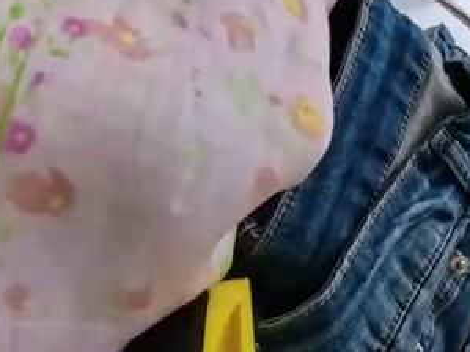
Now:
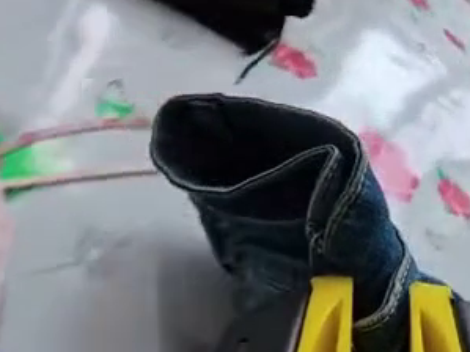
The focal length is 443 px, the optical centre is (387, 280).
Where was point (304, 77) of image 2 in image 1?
out of view
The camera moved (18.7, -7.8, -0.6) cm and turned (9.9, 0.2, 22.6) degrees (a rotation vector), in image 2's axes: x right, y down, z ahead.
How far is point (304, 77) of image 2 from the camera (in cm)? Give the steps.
Match in image 1: out of view, so can't triangulate
Depth by eye ≈ 63.3 cm
